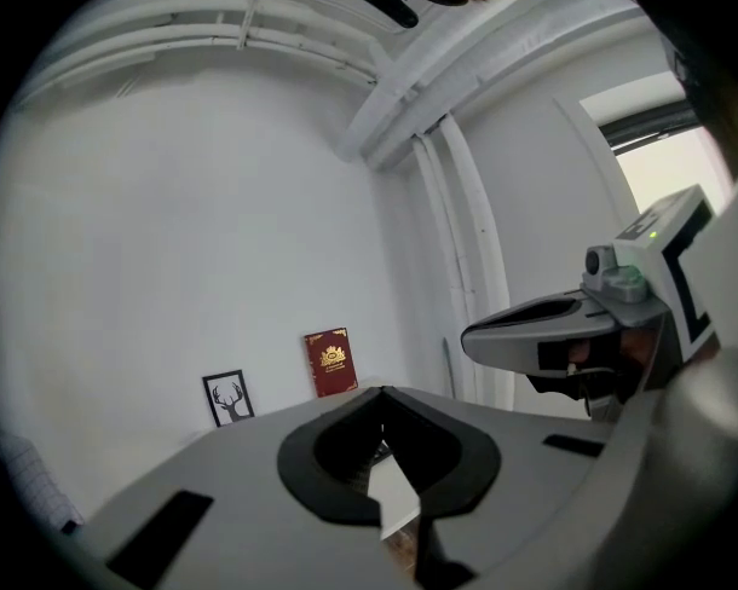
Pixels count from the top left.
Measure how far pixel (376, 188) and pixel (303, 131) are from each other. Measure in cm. 56.6
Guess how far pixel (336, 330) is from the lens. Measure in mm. 742
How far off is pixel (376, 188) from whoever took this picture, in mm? 1026
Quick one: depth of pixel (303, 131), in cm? 81.8
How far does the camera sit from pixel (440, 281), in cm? 105.9
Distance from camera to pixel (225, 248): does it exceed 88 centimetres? No.
